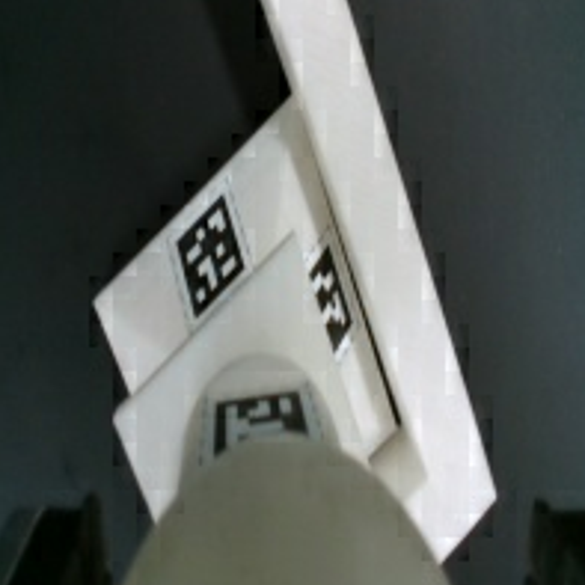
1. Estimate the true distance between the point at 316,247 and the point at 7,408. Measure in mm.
Approx. 128 millimetres.
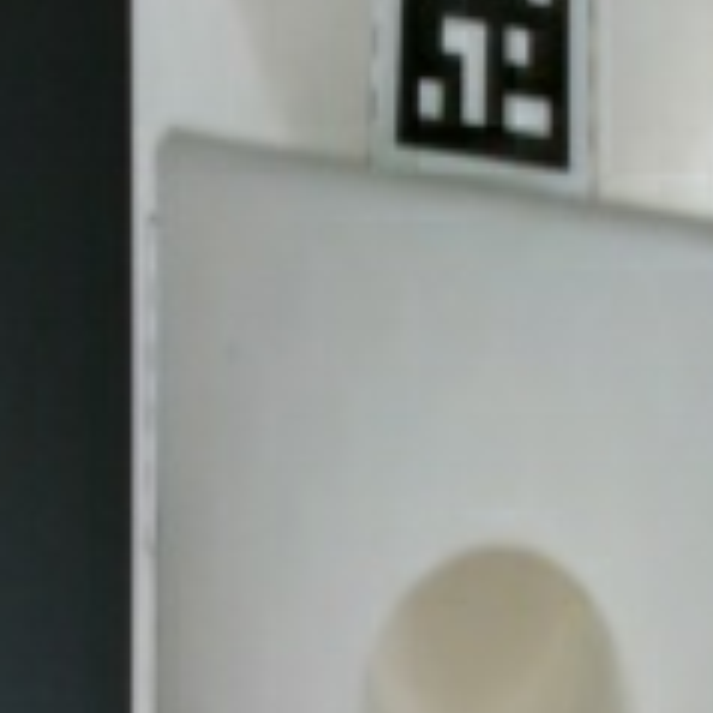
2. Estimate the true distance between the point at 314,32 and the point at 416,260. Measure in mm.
Approx. 62 millimetres.
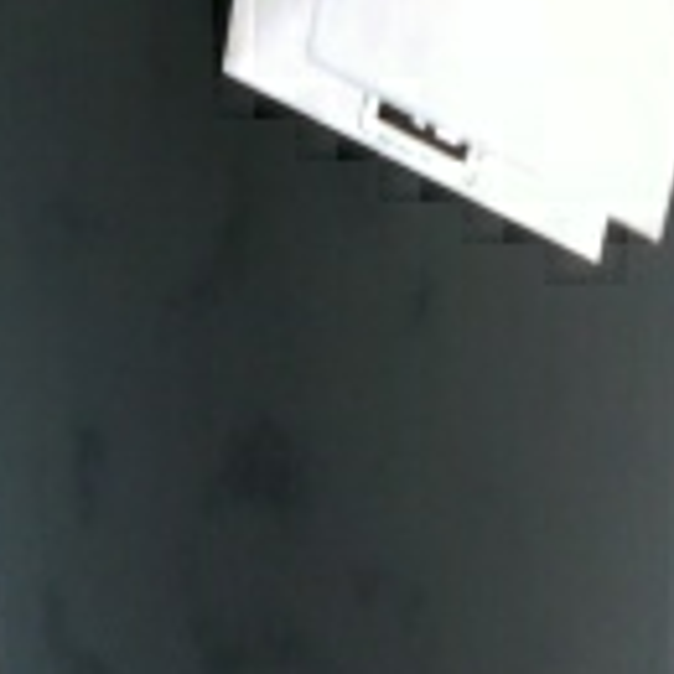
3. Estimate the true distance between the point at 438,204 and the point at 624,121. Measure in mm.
Approx. 71 millimetres.
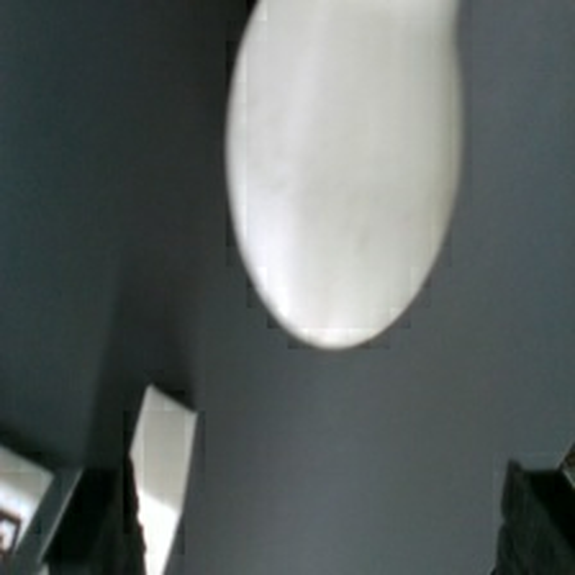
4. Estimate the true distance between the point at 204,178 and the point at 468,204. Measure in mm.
Approx. 96 millimetres.
